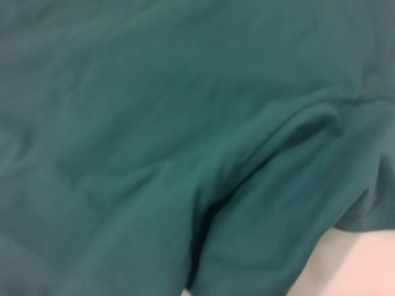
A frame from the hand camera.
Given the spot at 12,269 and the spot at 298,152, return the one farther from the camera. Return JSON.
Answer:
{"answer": "spot at 298,152"}
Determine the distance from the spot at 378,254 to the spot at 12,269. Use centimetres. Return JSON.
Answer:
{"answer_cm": 19.5}
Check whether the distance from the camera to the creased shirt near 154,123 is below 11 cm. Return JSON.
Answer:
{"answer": false}
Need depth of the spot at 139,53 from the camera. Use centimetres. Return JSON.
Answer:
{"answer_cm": 22.4}
